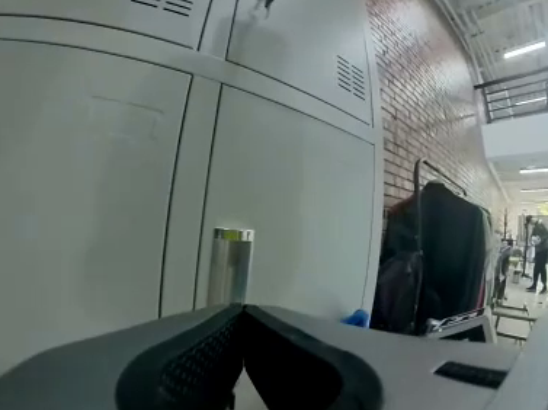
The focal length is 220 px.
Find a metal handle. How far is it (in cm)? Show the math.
Location: (228, 262)
Edges: (209, 265), (249, 269)
Size in the image = √((249 − 209)² + (269 − 265)²) = 40 px
Physical size ≈ 4.0 cm
Depth = focal length × physical size / size in the image = 220 × 4.0 / 40 = 22.0 cm
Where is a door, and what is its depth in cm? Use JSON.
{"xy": [58, 197], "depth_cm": 14.6}
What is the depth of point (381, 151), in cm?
33.2
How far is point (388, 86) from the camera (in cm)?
112.6
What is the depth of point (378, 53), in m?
1.115
